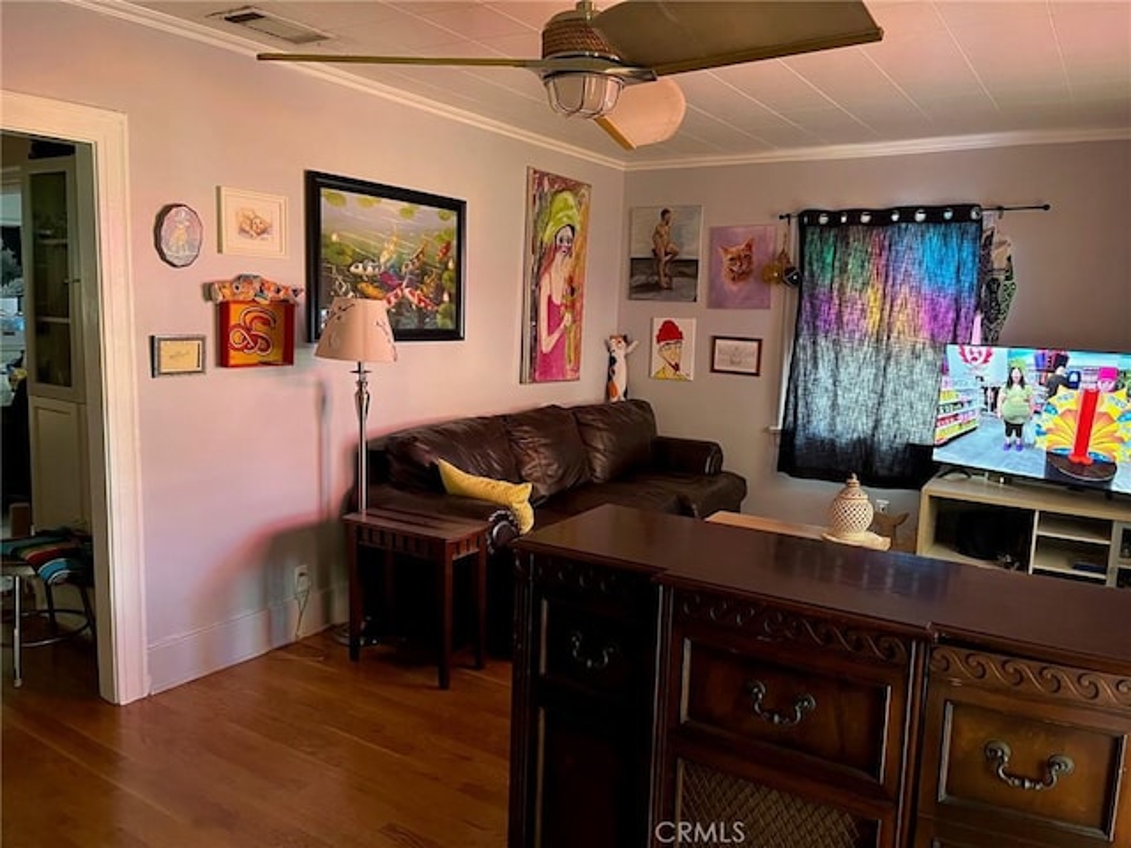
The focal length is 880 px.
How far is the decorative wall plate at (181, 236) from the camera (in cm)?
321.9
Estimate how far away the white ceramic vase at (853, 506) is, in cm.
359.8
